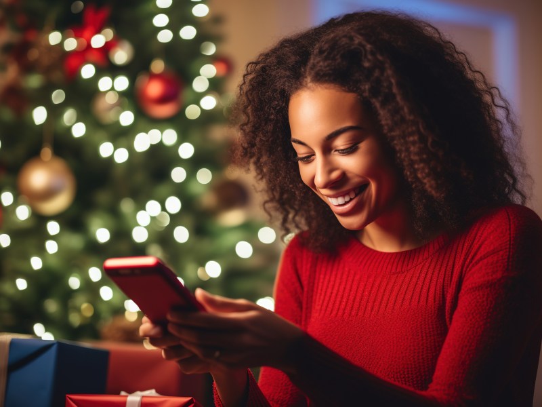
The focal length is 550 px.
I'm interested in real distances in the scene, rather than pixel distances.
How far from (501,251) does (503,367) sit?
0.18 m

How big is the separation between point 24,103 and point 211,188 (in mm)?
982

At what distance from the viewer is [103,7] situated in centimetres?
246

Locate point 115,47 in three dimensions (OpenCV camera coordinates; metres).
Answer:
(-0.65, -0.65, 2.32)

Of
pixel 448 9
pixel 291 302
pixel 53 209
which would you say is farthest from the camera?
pixel 448 9

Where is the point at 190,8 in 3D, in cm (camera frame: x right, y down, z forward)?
(-35, -85, 242)

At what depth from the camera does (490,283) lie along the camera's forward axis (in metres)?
0.83

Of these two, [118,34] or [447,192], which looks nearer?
[447,192]

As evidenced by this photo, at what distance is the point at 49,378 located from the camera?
37.3 inches

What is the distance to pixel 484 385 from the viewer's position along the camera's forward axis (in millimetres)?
785

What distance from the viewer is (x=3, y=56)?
2701mm

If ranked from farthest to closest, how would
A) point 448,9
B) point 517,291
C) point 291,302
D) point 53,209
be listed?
point 448,9 → point 53,209 → point 291,302 → point 517,291

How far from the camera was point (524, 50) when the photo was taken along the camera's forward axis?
2.81 m

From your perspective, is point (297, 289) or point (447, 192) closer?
point (447, 192)

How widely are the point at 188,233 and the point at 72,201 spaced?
1.84ft

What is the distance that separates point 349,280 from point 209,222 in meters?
1.41

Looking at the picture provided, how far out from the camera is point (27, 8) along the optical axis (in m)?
2.51

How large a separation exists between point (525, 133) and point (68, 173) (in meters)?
2.11

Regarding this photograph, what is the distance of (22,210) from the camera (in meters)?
2.45

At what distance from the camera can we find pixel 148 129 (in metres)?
2.36

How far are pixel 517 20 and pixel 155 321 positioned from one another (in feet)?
9.01

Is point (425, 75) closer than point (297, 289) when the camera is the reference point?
Yes

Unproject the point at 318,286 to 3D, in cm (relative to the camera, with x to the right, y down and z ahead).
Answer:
(10, 17, 117)
